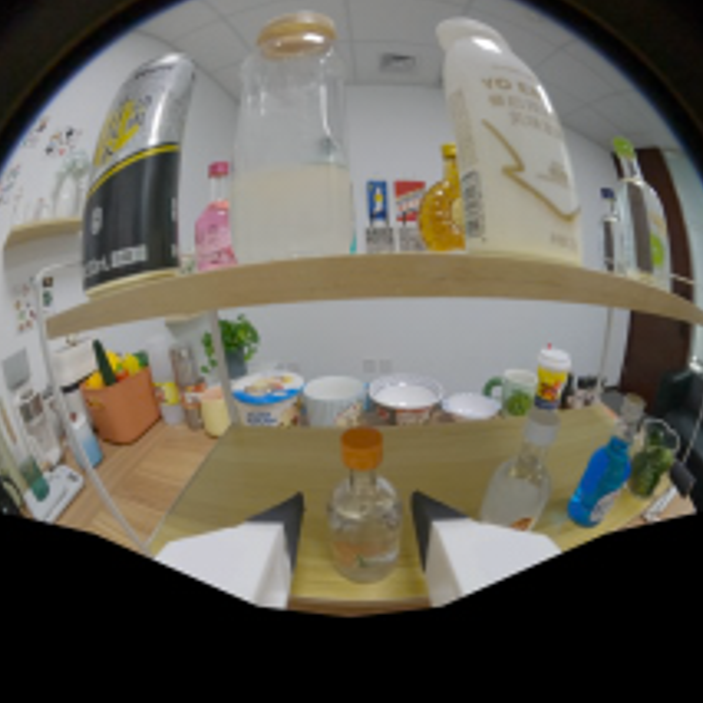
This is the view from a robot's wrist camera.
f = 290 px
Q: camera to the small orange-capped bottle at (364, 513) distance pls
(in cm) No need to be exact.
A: 11 cm.
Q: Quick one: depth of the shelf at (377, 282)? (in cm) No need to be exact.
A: 7 cm.
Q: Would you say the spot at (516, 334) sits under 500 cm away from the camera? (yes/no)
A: Yes.
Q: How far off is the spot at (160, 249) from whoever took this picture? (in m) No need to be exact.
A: 0.10 m.
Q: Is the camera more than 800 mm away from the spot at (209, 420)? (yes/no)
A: No.
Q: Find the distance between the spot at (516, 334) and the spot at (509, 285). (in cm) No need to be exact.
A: 218 cm.
